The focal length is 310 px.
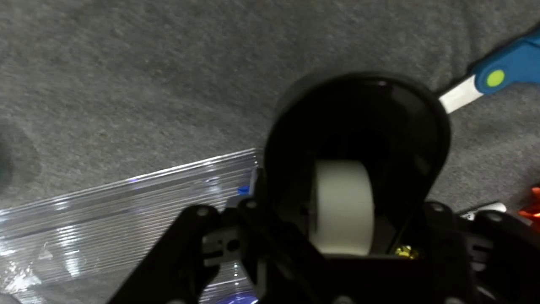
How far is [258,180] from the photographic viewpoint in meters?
0.15

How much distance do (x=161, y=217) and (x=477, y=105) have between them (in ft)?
0.78

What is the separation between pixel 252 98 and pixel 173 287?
0.13 metres

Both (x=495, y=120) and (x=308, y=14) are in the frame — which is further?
(x=495, y=120)

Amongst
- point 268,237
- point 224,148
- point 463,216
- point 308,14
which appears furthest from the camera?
point 463,216

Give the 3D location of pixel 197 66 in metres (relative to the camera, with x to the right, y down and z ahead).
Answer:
(-0.042, -0.050, 0.179)

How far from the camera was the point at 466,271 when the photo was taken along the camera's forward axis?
3.19 inches

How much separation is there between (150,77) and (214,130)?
4.9 cm

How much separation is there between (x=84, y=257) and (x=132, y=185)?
89mm

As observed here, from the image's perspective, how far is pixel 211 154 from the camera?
0.21 m

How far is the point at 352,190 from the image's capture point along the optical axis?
0.12 m

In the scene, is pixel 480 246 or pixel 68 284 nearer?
pixel 480 246

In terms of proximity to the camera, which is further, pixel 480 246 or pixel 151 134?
pixel 151 134

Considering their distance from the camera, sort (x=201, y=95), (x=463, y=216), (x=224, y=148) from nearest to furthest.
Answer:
1. (x=201, y=95)
2. (x=224, y=148)
3. (x=463, y=216)

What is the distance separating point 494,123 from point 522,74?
3.9cm

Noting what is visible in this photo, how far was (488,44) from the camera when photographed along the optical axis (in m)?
0.18

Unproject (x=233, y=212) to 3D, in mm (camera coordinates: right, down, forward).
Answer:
(-15, 23, 124)

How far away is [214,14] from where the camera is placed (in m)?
0.17

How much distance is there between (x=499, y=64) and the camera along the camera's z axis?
18.2 cm

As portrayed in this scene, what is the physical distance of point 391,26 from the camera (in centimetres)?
17.4

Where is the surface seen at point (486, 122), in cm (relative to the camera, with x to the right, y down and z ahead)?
(14.8, -2.1, 21.2)

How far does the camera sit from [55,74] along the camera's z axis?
0.577 ft

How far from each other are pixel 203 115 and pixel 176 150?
3.2cm
